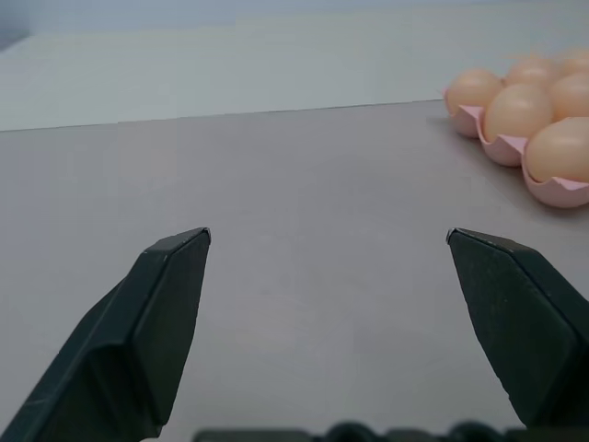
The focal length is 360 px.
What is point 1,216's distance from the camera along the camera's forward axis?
0.721ft

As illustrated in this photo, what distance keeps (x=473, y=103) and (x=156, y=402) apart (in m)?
0.267

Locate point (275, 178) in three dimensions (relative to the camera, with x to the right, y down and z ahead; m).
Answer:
(-0.013, -0.030, 0.245)

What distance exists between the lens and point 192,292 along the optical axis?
0.285 ft

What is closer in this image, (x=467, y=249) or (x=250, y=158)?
(x=467, y=249)

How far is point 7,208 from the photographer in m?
0.227

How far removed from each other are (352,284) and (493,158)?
0.473 ft

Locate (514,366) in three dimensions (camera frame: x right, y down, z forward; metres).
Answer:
(0.045, 0.029, 0.073)

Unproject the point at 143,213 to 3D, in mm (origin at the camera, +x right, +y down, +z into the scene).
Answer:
(-93, -6, 221)

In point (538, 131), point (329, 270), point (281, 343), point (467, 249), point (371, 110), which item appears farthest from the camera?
point (371, 110)

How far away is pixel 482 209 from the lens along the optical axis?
21.2 cm

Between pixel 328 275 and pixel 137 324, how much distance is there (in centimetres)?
12.6

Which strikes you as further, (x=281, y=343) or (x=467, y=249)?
(x=281, y=343)

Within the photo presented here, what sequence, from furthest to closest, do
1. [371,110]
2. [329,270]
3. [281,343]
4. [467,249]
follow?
[371,110] > [329,270] > [281,343] > [467,249]

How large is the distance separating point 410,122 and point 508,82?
0.251 ft

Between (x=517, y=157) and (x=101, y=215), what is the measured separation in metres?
0.258

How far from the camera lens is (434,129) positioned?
0.951 ft

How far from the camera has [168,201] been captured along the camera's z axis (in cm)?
23.0

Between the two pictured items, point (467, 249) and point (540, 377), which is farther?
point (467, 249)

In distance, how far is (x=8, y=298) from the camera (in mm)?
170

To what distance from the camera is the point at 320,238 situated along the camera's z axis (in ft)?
0.655

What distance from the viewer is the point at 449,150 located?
0.265m

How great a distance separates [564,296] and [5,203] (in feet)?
0.948
